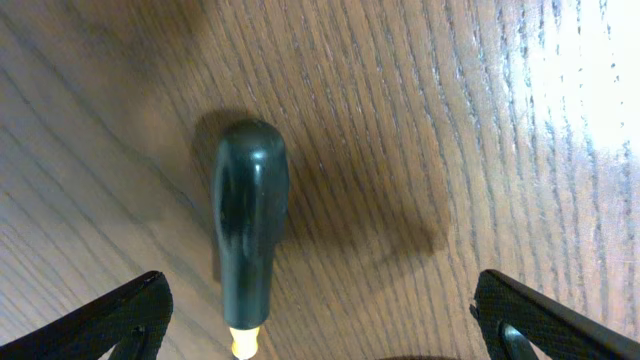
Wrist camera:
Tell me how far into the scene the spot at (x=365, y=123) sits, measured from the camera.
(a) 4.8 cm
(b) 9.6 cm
b

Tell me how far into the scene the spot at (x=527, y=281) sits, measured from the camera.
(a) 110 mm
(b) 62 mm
a

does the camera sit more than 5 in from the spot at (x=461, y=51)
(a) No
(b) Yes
a

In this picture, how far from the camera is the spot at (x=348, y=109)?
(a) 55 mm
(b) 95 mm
b

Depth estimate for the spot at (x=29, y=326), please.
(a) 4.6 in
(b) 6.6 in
b

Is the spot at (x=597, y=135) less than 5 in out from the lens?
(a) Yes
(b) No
a

